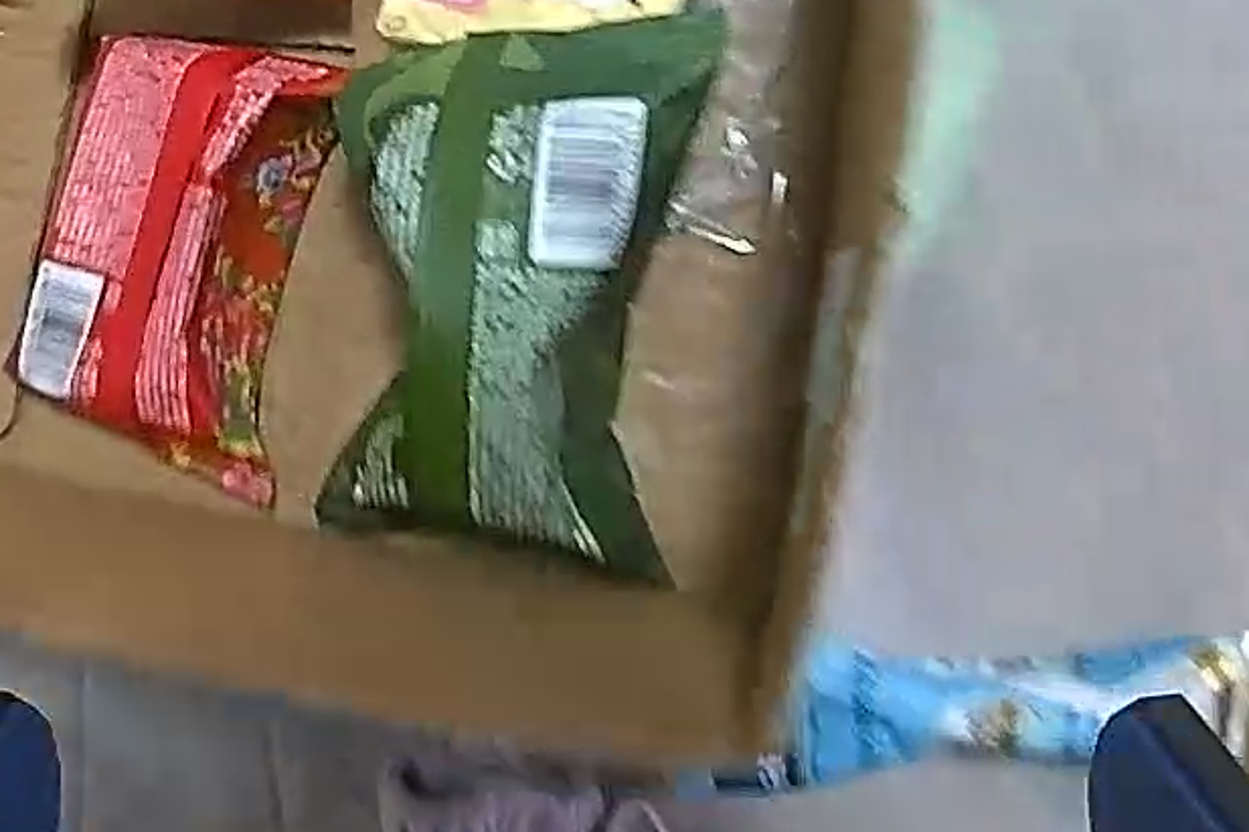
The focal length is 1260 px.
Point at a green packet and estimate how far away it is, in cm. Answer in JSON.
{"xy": [521, 290], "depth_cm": 23.3}
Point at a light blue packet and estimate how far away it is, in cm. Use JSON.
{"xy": [1007, 695], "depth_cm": 27.2}
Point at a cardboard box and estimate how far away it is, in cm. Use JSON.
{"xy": [258, 573], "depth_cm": 24.1}
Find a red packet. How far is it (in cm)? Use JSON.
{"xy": [177, 239], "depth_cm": 27.9}
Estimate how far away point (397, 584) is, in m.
0.24
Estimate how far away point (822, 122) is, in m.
0.26
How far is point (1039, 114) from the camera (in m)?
0.28
